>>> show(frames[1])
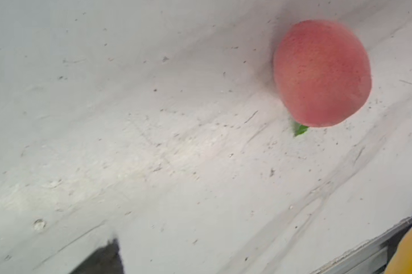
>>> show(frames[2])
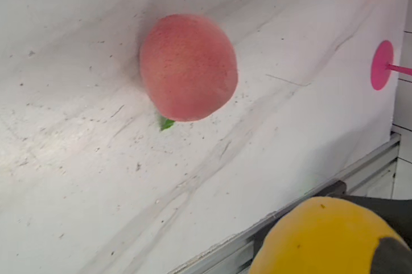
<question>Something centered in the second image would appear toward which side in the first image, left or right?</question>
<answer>right</answer>
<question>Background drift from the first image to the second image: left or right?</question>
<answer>left</answer>
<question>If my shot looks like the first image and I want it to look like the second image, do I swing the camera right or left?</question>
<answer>right</answer>
